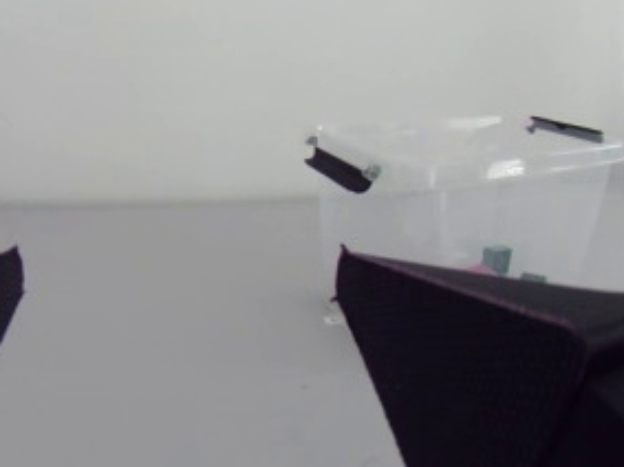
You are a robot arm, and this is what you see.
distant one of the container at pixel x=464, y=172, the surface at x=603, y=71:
surface at x=603, y=71
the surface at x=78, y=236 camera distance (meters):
0.625
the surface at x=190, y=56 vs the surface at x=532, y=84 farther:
surface at x=532, y=84
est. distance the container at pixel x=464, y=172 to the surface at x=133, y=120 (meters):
0.567
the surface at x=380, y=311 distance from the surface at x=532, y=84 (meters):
0.957
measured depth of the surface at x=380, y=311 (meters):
0.098
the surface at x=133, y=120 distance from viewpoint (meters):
0.721
